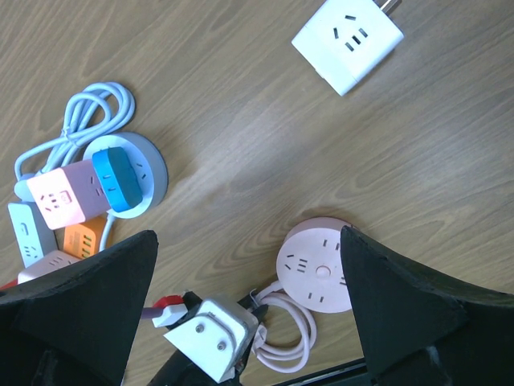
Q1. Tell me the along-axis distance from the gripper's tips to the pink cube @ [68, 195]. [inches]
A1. ~4.8 in

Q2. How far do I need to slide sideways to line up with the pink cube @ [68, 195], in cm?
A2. 18.4 cm left

